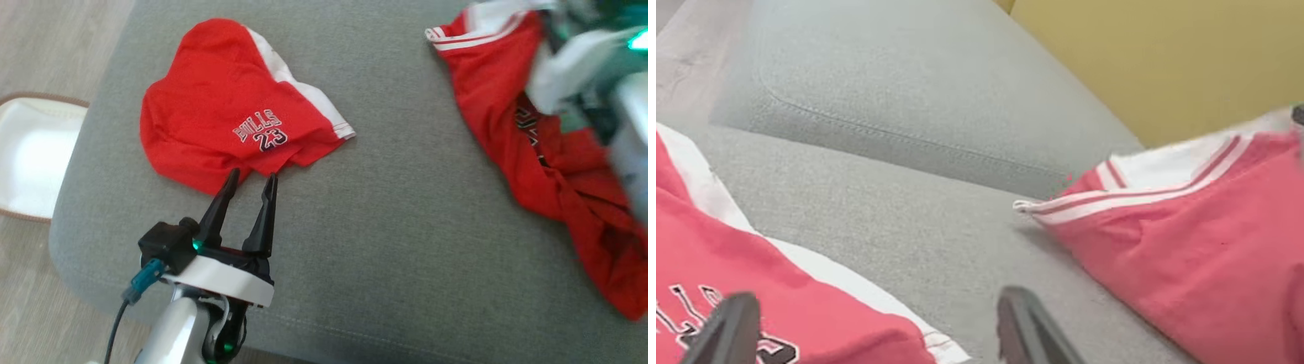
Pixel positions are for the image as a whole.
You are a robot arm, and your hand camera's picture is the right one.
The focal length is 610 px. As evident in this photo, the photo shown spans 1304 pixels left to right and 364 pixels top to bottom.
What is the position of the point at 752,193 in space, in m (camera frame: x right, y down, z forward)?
(-0.130, 0.005, 0.332)

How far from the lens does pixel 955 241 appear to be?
0.369 meters

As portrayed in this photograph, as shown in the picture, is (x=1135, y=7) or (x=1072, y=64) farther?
(x=1072, y=64)

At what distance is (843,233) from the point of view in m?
0.325

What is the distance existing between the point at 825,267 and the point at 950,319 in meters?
0.067

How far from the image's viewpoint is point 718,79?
1402 mm

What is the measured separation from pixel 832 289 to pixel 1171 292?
0.654 feet

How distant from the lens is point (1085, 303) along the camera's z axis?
354 millimetres

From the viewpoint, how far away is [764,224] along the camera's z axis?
30.7cm

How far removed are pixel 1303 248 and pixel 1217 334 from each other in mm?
61

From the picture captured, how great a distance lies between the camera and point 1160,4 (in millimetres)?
1056

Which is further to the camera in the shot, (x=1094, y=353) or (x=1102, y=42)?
(x=1102, y=42)

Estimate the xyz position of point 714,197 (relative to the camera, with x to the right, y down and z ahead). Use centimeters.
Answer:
(-12.7, 0.6, 27.6)

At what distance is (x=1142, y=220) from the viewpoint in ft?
1.256

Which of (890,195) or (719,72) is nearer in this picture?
(890,195)

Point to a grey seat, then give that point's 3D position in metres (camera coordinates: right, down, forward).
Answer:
(887, 57), at (-0.110, -0.146, 0.723)

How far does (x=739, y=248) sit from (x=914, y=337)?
0.088 m

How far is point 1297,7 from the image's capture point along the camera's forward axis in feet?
2.591
